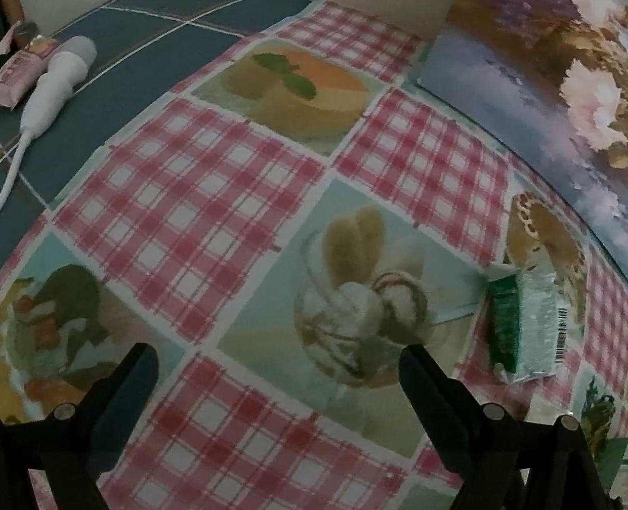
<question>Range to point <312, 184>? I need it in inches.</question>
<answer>6.9</answer>
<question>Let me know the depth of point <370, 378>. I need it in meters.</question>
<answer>0.140</answer>
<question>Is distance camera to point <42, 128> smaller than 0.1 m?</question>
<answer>no</answer>
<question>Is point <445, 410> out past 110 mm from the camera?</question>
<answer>no</answer>
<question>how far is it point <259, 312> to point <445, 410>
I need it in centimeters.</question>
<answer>9.4</answer>
